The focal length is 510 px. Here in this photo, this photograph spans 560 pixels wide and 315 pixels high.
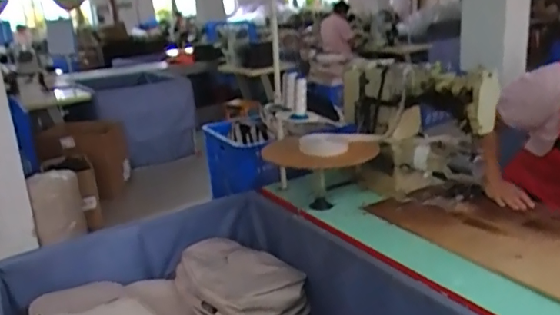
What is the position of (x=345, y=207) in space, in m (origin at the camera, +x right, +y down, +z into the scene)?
(0.198, 0.149, 1.530)

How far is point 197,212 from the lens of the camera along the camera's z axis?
1.616 meters

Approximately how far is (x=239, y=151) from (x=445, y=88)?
2.500 ft

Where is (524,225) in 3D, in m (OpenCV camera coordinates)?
(0.634, 0.177, 1.321)

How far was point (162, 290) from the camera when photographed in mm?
1499

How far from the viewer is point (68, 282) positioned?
156.4cm

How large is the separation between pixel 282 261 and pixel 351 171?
14.36 inches

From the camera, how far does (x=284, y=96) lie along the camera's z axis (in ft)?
4.984

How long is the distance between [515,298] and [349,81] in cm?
78.4

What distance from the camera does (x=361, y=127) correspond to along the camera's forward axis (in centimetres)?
163.1

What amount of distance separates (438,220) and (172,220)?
2.635 ft

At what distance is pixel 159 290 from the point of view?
1.489m

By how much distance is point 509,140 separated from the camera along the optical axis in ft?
5.234

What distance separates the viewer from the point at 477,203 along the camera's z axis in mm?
1477

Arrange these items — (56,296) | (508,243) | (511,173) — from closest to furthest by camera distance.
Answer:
1. (508,243)
2. (56,296)
3. (511,173)

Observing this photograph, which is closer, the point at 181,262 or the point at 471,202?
the point at 471,202

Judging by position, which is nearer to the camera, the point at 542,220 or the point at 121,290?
the point at 542,220

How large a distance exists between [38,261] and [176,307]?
0.422m

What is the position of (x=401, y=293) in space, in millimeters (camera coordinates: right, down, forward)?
(281, 317, 1180)

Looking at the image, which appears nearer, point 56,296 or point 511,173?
point 56,296

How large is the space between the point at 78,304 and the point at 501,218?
117.1 cm

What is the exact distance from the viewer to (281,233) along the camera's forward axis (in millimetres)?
1610

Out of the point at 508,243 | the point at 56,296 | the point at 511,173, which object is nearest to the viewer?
the point at 508,243
